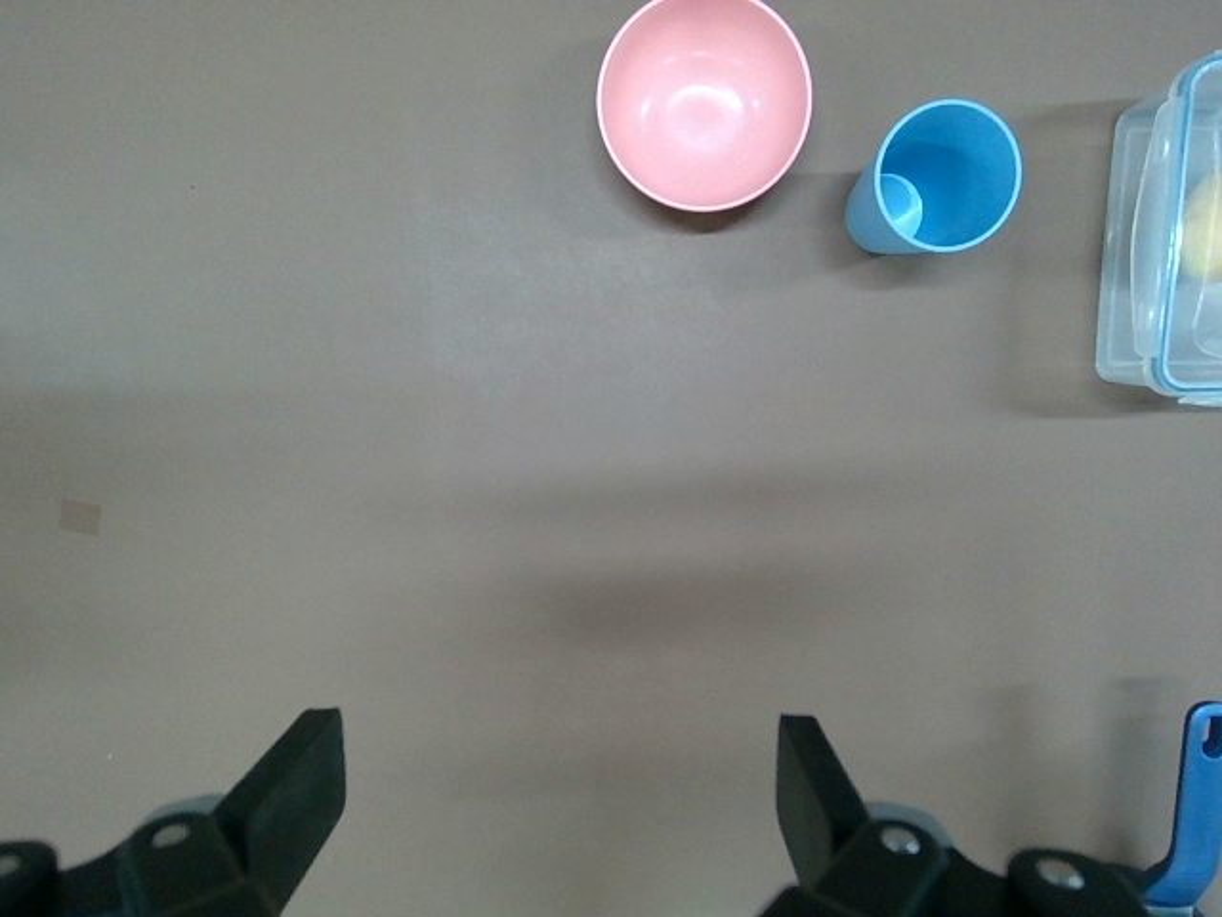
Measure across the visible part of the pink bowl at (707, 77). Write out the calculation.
Actual size ≈ 13.3 cm
Opposite edges: (598, 106), (810, 106)
Size in the image = 810 − 598 = 212 px
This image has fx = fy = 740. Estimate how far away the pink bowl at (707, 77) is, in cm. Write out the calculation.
Distance from the camera = focal length × actual size / size in the image = 740 × 13.3 / 212 = 46.4 cm
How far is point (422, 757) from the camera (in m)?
0.58
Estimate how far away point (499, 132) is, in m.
0.52
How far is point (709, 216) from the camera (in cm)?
52.1
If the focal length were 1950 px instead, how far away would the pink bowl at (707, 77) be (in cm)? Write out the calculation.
Distance from the camera = focal length × actual size / size in the image = 1950 × 13.3 / 212 = 122.3 cm
